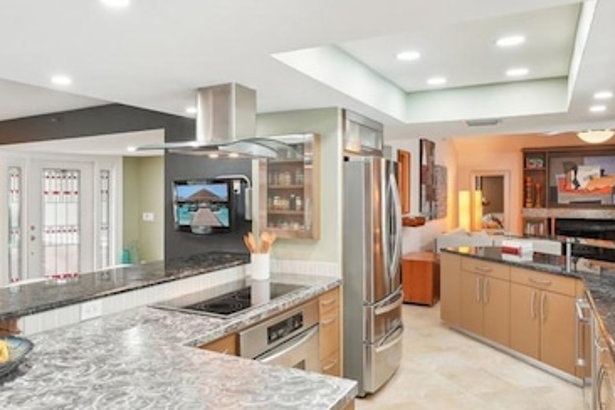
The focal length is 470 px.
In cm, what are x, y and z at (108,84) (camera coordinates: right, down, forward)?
(-123, -74, 277)

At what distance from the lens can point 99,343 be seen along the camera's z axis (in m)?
1.98

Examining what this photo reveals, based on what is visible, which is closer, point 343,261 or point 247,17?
point 247,17

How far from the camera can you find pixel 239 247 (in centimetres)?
409

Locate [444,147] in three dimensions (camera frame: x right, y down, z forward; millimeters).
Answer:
(2267, -989, 8162)

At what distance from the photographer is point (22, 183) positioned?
5819 mm

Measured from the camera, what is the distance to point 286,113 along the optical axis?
386 centimetres

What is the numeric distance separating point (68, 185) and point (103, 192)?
55 cm

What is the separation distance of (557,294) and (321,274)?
2.00m

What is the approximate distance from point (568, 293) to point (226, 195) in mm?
2921

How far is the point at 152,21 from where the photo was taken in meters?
1.76

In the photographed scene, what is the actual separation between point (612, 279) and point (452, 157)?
17.2 feet

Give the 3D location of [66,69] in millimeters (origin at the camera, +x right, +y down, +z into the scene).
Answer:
(-1305, -729, 2409)

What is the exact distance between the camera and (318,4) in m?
1.68

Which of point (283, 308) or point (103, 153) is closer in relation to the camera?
point (283, 308)

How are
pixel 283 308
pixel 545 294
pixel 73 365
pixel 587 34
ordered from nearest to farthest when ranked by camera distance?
pixel 73 365, pixel 587 34, pixel 283 308, pixel 545 294

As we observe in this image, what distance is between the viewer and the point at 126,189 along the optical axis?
7.12 m

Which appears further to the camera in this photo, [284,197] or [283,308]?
[284,197]

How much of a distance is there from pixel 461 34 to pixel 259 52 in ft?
4.50

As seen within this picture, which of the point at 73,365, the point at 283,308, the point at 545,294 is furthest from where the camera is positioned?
the point at 545,294

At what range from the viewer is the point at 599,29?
2076mm

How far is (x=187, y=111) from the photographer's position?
3.69 metres

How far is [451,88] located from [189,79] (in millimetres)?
2599
